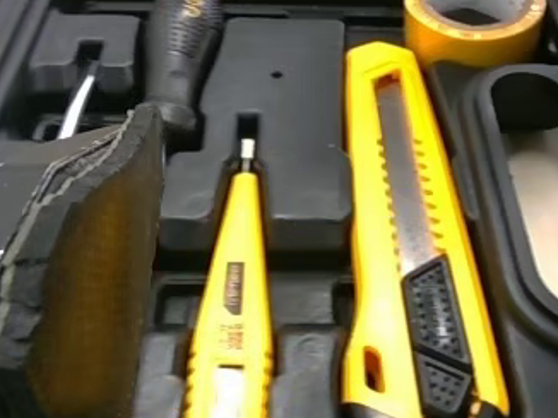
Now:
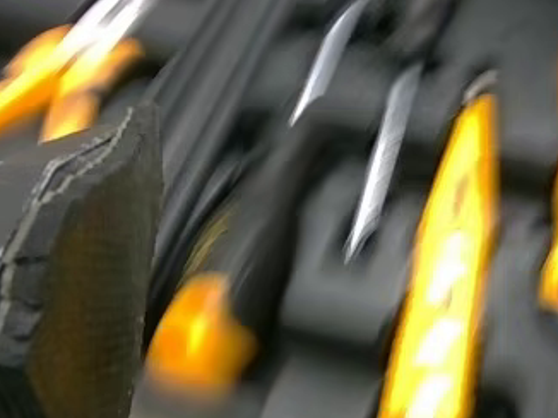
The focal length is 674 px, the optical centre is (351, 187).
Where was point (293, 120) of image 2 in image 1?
out of view
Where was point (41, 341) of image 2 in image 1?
on the gripper
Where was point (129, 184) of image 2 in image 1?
on the gripper
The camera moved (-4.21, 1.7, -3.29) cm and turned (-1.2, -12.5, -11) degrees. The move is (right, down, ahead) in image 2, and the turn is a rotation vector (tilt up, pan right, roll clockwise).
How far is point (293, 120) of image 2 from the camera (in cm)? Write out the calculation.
Same point in image 1: out of view, so can't triangulate
Depth ≈ 20.7 cm
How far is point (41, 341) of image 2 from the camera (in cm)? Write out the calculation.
Same point in image 1: it moves with the camera, so can't triangulate
Depth ≈ 5.8 cm
